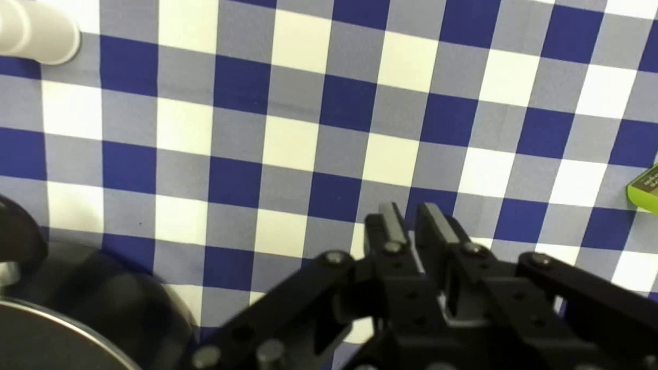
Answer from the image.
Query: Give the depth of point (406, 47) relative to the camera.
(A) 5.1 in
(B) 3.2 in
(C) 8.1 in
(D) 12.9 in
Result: (D)
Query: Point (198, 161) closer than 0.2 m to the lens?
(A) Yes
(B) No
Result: (B)
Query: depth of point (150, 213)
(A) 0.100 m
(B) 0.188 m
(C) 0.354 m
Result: (C)
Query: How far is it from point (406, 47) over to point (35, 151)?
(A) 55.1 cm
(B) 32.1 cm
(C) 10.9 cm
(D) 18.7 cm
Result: (B)
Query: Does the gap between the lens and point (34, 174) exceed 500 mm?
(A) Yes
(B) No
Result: (B)
